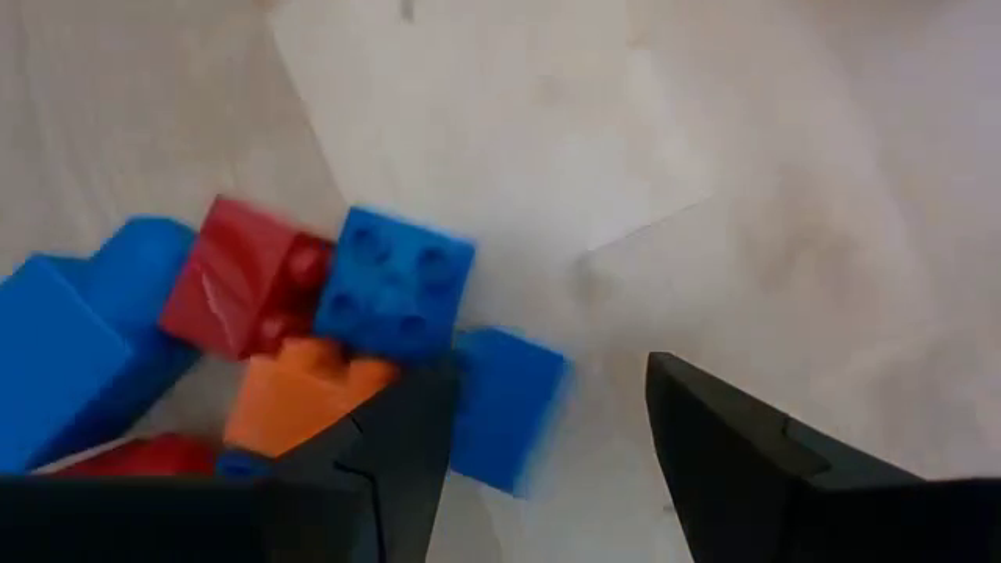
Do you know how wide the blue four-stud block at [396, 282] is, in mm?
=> About 31 mm
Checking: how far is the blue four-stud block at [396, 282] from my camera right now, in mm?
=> About 120 mm
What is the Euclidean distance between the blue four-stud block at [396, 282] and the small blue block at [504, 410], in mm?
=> About 39 mm
